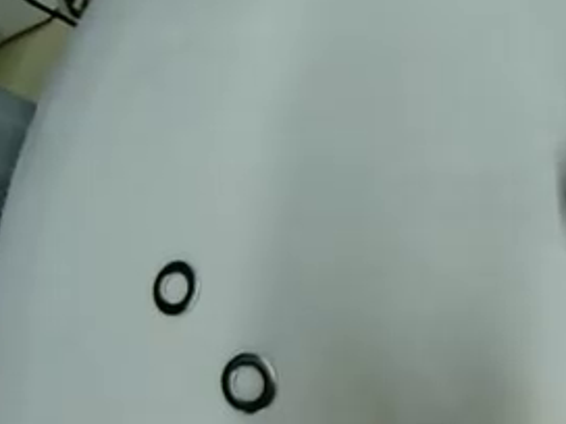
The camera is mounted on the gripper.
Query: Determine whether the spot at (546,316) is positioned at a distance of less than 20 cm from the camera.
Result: yes
